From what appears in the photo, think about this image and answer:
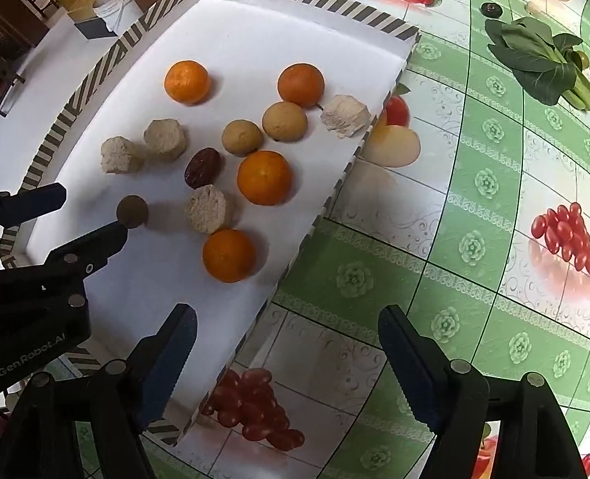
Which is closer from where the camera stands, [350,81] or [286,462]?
[286,462]

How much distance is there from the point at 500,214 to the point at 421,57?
14.1 centimetres

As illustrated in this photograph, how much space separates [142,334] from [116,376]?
0.125 m

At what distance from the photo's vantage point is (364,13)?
167 mm

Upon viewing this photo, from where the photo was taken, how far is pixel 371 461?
146mm

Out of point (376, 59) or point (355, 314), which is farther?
point (376, 59)

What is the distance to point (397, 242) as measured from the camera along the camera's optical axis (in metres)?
0.171

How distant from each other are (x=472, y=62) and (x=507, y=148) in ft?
0.286

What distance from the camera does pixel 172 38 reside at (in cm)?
20.6

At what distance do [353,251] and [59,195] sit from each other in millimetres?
196

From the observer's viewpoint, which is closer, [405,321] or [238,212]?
[405,321]

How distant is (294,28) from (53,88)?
221.3cm

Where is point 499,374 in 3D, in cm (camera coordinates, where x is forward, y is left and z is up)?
(14.7, -14.0, -9.3)

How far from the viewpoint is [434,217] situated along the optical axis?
0.171 metres

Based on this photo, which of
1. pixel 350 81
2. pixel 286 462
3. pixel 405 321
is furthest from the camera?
pixel 350 81

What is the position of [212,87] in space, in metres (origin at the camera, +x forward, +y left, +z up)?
(0.195, 0.063, 0.117)

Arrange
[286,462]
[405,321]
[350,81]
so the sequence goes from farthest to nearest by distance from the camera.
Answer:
[350,81] > [286,462] > [405,321]

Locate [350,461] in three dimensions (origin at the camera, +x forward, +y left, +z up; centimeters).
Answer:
(14.8, -3.8, -14.7)

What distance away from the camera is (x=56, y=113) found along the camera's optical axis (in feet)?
4.077

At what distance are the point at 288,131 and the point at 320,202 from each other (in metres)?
0.047

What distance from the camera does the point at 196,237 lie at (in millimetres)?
179

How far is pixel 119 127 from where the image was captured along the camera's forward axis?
19.5 centimetres

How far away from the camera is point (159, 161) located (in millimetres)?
189
